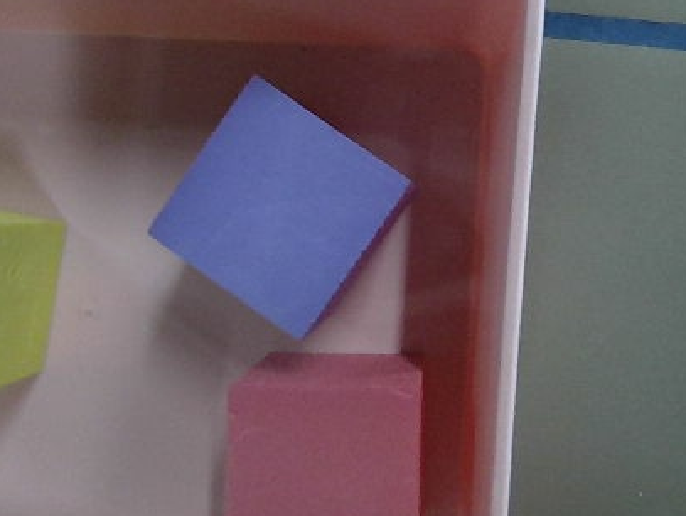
depth at the surface at (364, 473) (inches) ... 9.7
depth at the surface at (656, 142) (inches) ... 11.3
depth at the surface at (590, 198) (inches) ... 11.5
depth at the surface at (309, 46) (inches) ... 11.9
depth at the surface at (118, 59) (inches) ... 12.4
